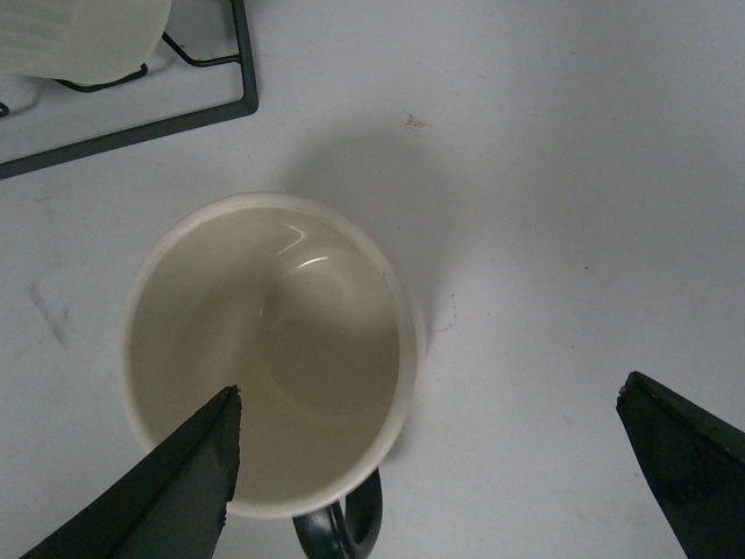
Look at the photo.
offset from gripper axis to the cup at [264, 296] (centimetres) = left: 6.1 and down: 4.7
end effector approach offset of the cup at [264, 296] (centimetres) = 11.5
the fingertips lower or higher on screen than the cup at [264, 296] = lower
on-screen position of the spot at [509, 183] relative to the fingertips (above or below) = above
